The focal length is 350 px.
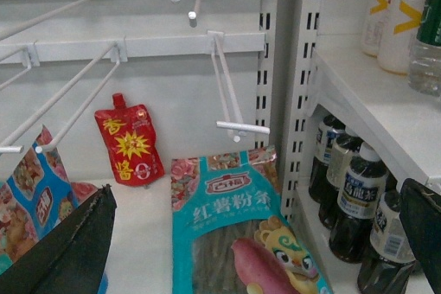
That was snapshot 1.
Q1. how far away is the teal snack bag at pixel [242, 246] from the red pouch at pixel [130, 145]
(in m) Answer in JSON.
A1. {"value_m": 0.276}

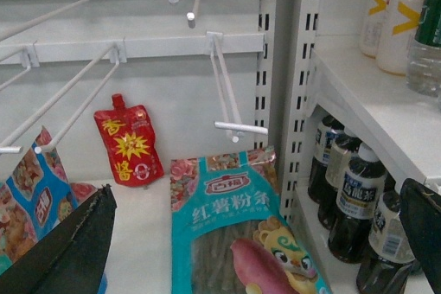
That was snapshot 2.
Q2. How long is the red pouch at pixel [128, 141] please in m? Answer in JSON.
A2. {"value_m": 0.178}

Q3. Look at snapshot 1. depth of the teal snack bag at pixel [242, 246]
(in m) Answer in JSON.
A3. {"value_m": 0.465}

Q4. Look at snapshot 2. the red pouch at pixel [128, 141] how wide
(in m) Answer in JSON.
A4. {"value_m": 0.091}

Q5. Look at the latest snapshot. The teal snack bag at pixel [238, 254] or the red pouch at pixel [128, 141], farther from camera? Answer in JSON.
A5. {"value": "red pouch"}

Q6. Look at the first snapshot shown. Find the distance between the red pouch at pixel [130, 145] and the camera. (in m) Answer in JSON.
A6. {"value_m": 0.618}

